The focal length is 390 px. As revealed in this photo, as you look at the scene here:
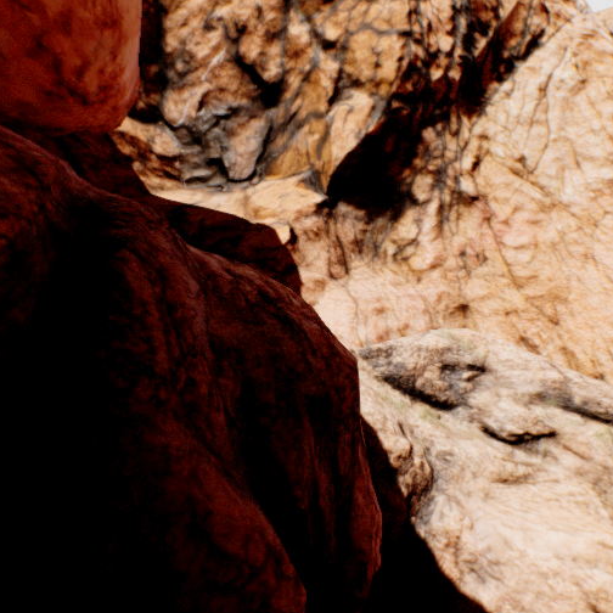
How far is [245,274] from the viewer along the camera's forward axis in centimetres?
475

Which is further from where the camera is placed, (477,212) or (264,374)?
(477,212)

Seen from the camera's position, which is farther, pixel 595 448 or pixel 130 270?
pixel 595 448

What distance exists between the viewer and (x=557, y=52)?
16655 mm

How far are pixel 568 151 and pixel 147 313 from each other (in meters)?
18.6

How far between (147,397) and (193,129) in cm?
1537

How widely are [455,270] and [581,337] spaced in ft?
14.8

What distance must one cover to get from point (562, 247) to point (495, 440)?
10008mm

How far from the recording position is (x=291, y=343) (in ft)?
11.5

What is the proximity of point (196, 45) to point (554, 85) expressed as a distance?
565 inches

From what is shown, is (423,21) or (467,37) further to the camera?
(467,37)

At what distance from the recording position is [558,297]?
12972 mm

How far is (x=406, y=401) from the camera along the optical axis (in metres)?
7.72

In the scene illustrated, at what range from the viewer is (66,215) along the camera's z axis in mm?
2625

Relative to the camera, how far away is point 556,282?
13.2m

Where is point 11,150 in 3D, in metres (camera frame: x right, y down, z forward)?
(-1.81, -0.95, 2.41)

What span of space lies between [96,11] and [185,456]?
19.6ft

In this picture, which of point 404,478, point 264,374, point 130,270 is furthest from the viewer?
point 404,478

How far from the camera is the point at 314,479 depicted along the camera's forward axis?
2.86 metres

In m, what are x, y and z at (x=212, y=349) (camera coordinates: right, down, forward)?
(-0.75, 0.35, 3.08)

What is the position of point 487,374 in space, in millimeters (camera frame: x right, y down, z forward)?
(3623, 1371, 7811)

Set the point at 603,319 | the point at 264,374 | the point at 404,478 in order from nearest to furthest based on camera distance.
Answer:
the point at 264,374
the point at 404,478
the point at 603,319

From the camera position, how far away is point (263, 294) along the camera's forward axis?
423 centimetres
